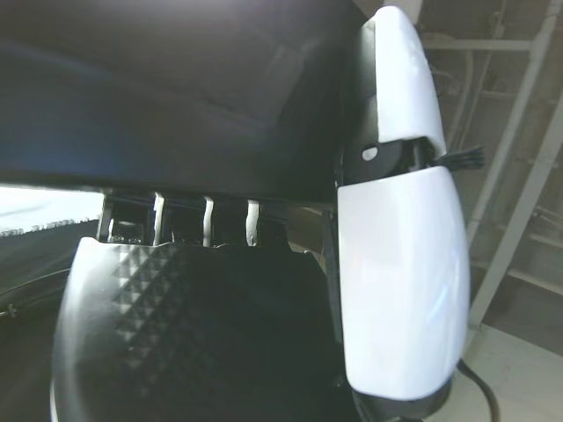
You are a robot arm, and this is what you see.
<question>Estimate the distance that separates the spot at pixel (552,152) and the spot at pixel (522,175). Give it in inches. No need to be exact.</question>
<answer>Estimated: 8 inches.</answer>
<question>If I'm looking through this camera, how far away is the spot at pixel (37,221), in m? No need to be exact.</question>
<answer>It's roughly 0.38 metres from the lens.</answer>
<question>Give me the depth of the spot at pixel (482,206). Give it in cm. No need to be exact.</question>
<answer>It's roughly 189 centimetres from the lens.</answer>
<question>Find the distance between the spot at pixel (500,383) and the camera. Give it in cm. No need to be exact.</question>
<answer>Its depth is about 210 centimetres.</answer>
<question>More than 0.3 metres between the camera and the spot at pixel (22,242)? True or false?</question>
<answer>true</answer>
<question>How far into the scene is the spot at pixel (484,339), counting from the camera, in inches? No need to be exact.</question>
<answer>Its depth is about 94 inches.</answer>
